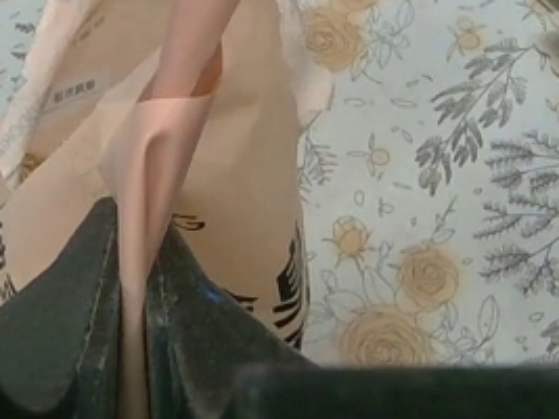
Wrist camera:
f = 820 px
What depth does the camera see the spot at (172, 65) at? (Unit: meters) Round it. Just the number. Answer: 0.11
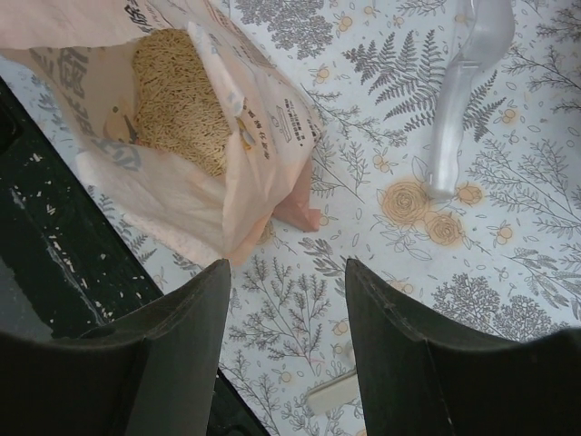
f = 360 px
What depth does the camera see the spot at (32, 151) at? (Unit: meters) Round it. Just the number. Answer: 0.41
